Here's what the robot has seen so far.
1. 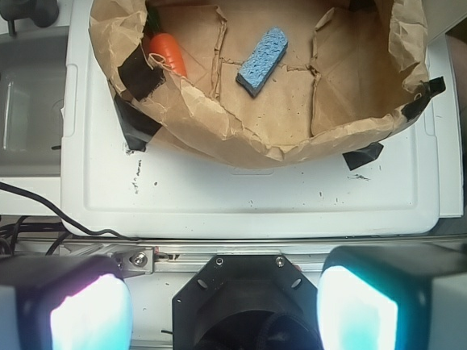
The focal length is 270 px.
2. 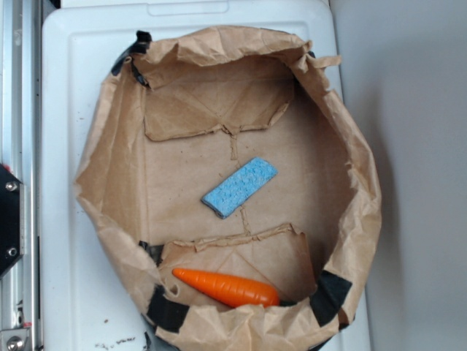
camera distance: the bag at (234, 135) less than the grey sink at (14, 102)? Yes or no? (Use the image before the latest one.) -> yes
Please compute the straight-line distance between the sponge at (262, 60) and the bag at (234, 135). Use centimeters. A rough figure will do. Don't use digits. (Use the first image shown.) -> fifteen centimetres
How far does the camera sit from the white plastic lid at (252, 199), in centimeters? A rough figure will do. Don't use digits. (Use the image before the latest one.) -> twenty-eight centimetres
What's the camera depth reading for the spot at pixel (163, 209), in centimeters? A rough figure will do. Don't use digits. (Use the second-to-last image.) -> twenty-seven centimetres
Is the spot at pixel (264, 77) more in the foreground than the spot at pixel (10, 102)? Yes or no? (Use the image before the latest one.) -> yes
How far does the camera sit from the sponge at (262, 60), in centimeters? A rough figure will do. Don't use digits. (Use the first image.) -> twenty-seven centimetres
